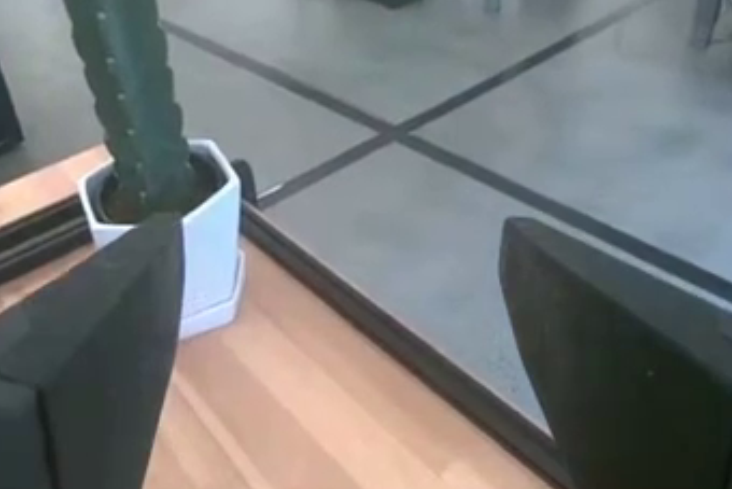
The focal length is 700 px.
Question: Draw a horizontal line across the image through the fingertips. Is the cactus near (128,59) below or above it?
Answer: above

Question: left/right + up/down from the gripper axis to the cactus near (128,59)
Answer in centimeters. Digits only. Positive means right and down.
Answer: [-12.0, 6.6]

